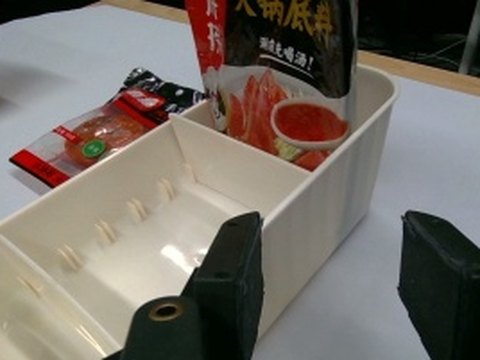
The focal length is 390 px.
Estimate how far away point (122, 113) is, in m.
0.335
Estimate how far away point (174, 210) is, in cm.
27.4
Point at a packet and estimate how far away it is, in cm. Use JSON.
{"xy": [99, 131], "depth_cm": 31.5}
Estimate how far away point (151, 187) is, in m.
0.268
